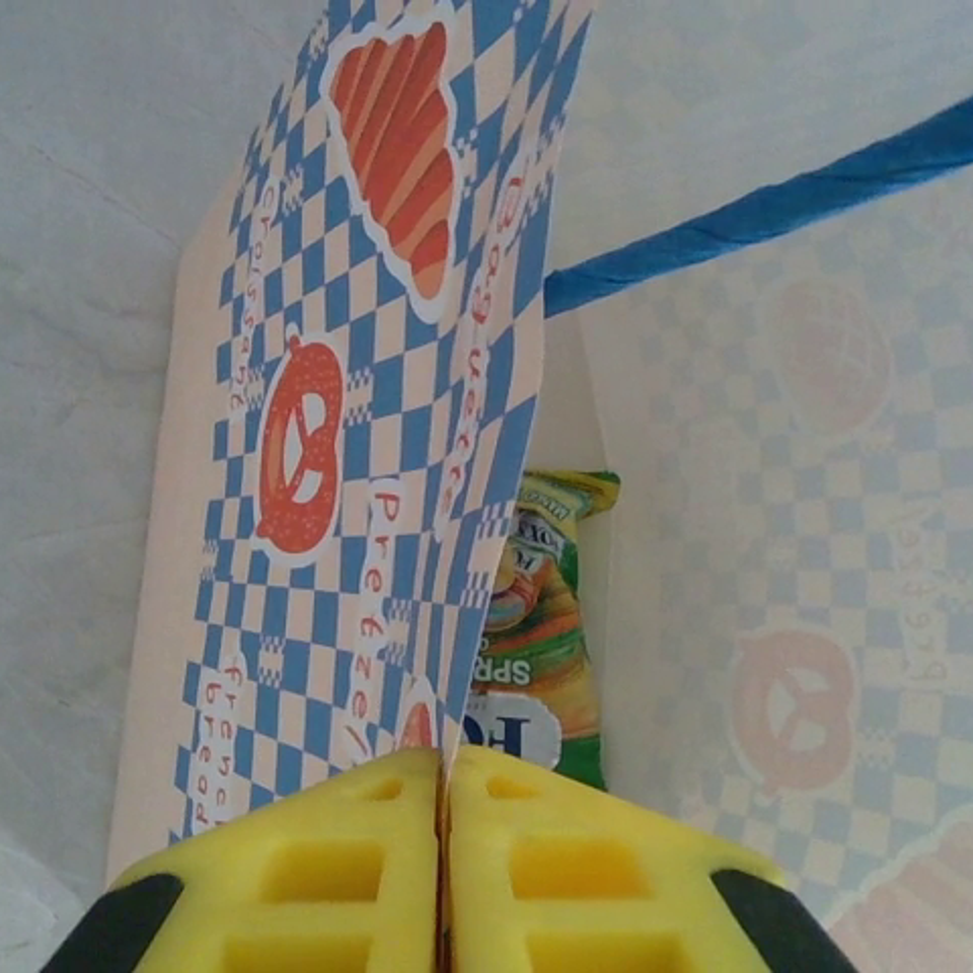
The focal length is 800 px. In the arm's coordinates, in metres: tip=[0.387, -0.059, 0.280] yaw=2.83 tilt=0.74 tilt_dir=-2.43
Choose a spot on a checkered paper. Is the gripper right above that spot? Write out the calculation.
Checkered paper: at (382, 353)
Where the gripper would land: (166, 672)
Gap right in the picture ≈ 0.006 m
Gap up in the picture ≈ 0.064 m
Picture right, in the arm's axes = (cos(yaw), sin(yaw)) = (cos(2.83), sin(2.83)) = (-0.952, 0.307)
Picture up, in the arm's axes = (-sin(yaw), cos(yaw)) = (-0.307, -0.952)
Move = gap right × picture right + gap up × picture up = 0.006 × (-0.952, 0.307) + 0.064 × (-0.307, -0.952) = (-0.025, -0.059) m
Goal = tip + move = (0.387, -0.059) + (-0.025, -0.059) = (0.362, -0.118) m
Distance to move = √((-0.025)² + (-0.059)²) = 0.064 m
Lined up (within 0.02 m)? 0.064 ≥ 0.02, so no
